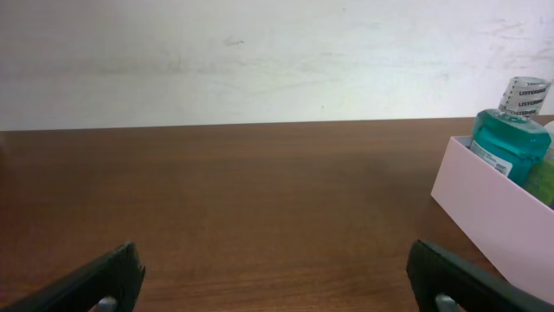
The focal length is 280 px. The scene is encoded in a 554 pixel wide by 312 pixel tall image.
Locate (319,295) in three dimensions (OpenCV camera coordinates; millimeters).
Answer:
(40, 133, 268)

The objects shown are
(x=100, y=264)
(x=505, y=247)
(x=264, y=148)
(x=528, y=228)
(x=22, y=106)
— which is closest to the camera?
(x=100, y=264)

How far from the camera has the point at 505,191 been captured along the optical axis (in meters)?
0.28

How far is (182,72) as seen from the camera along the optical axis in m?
0.57

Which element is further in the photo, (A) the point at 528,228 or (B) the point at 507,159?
(B) the point at 507,159

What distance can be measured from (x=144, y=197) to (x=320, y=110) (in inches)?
15.67

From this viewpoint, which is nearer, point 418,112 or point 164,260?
point 164,260

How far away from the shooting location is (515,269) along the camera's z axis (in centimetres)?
27.3

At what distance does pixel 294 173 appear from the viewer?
450 mm

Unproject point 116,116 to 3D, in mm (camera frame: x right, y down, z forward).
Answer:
(-351, -87, 608)

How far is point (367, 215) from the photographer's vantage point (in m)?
0.36

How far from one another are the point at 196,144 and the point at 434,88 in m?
0.53

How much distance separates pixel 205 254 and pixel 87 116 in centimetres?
48.3

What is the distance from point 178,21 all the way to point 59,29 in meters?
0.22

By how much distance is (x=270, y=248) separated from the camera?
31.9 centimetres

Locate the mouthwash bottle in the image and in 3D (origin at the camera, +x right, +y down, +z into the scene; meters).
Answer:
(511, 138), at (0.239, -0.019, 0.285)

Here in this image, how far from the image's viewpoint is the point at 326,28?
54.5cm

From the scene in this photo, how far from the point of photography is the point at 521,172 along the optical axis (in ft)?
0.94
